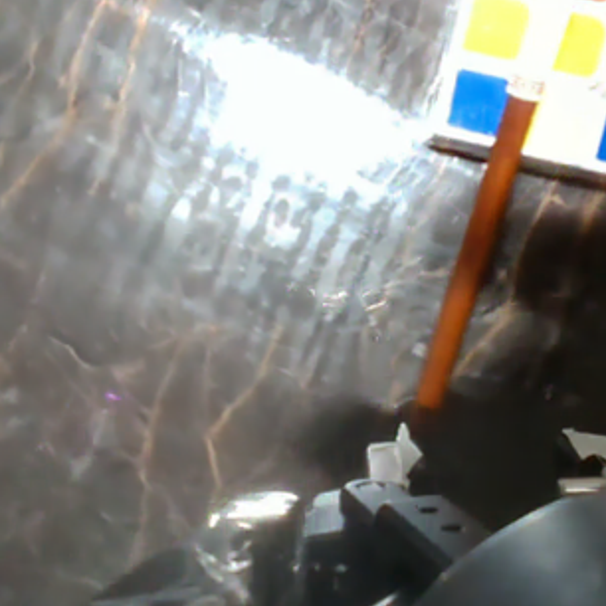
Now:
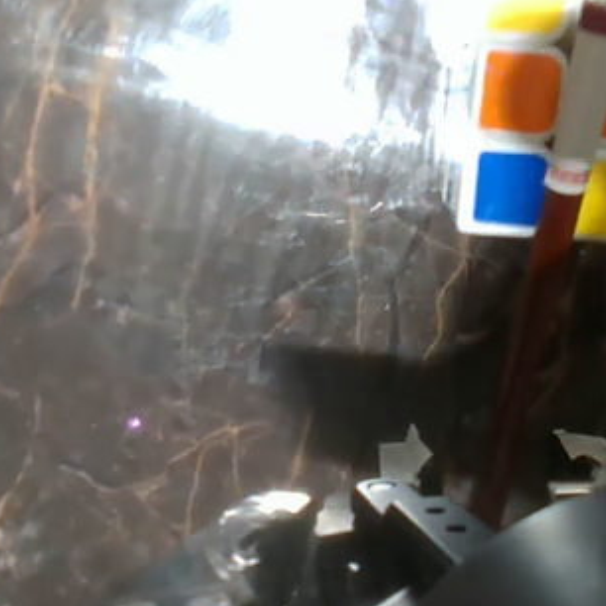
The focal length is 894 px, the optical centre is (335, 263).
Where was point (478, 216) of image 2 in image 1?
[451, 122]
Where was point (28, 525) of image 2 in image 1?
[10, 391]
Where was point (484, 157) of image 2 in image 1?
[461, 73]
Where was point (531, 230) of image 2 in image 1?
[491, 140]
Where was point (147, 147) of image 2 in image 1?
[179, 65]
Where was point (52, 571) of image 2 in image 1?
[23, 438]
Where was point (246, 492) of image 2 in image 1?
[211, 386]
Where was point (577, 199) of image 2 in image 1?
[531, 106]
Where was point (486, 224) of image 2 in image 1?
[456, 129]
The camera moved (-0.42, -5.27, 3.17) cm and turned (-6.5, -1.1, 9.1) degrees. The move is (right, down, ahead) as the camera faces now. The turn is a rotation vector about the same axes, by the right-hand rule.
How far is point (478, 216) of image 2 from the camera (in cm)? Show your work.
Match in image 1: (451, 122)
Lens distortion: small
Without the rotation = (451, 122) rotated by (6.5, 1.1, -9.1) degrees = (439, -3)
Shift in y = -3 - 216 = -219 px
Pixels from centre = -3 - 263 = -266 px
Depth = (focal length * move down - pixels from centre * move ahead) / shift = (894 * (-5.27) - (-266) * 3.17) / (-219) = (-4711.38 - (-843.22)) / (-219) = -3868.16 / (-219) = 17.7 cm
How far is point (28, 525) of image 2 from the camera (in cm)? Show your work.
Match in image 1: (10, 391)
Lens distortion: small
Without the rotation = (10, 391) rotated by (6.5, 1.1, -9.1) degrees = (49, 336)
Shift in y = 336 - 525 = -189 px
Pixels from centre = 336 - 263 = 73 px
Depth = (focal length * move down - pixels from centre * move ahead) / shift = (894 * (-5.27) - 73 * 3.17) / (-189) = (-4711.38 - 231.41) / (-189) = -4942.79 / (-189) = 26.2 cm
